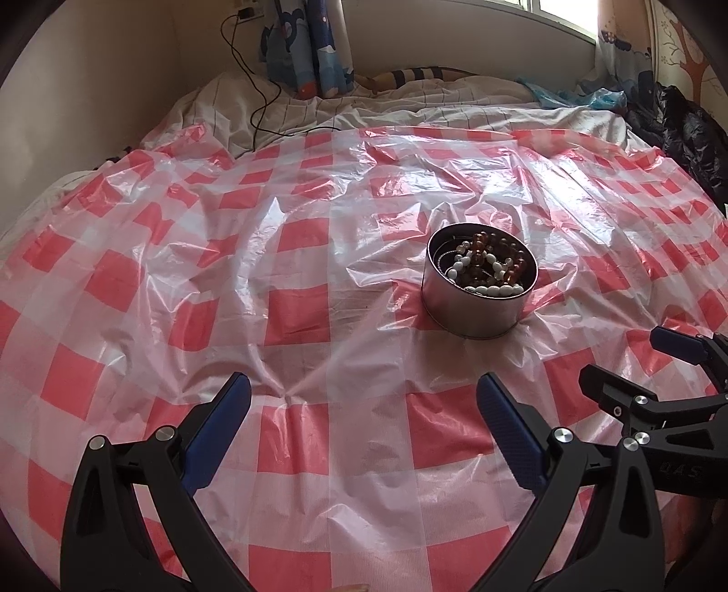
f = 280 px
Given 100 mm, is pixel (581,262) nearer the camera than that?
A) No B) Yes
A
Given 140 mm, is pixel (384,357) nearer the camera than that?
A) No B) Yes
A
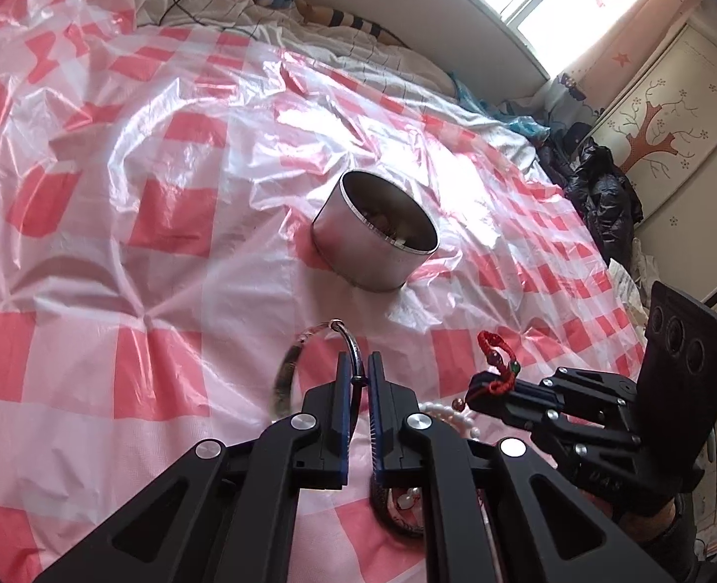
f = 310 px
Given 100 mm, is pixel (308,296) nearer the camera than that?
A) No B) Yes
A
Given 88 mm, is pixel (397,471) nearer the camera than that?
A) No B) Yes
B
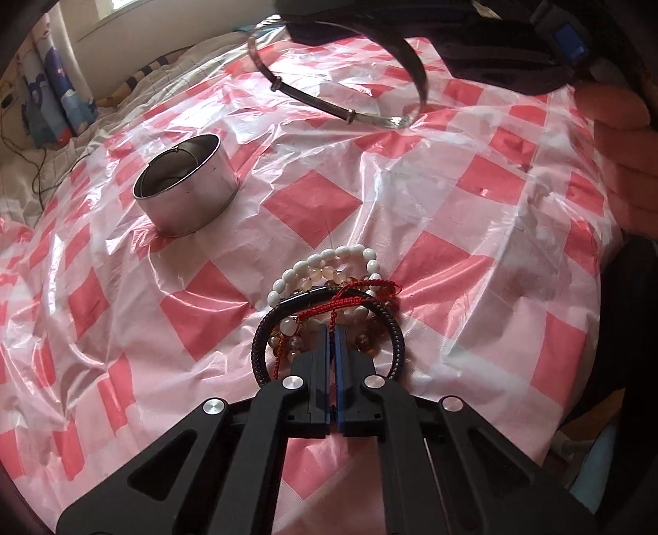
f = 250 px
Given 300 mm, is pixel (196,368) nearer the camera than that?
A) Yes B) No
A
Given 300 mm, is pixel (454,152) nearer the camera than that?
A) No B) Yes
B
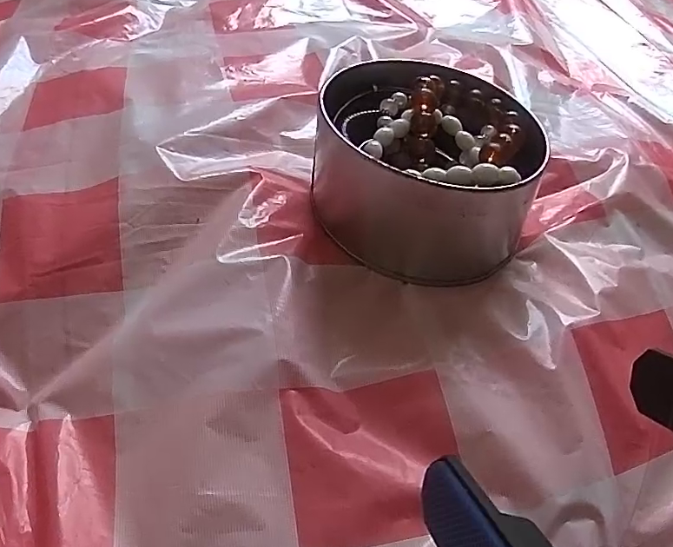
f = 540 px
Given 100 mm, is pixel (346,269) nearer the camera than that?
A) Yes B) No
B
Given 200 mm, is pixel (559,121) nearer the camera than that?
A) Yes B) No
B
